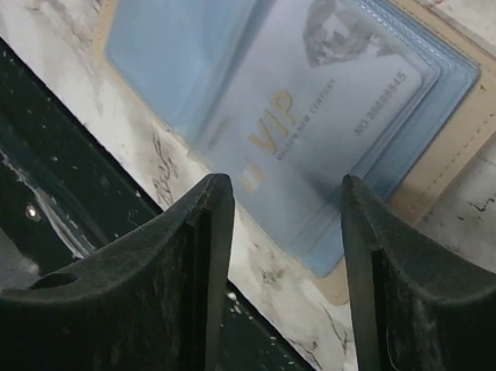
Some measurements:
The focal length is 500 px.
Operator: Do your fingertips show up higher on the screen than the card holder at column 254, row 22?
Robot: no
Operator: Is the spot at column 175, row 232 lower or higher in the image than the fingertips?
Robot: lower
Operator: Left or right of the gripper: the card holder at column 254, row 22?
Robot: left
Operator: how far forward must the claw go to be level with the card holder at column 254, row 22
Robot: approx. 53 mm
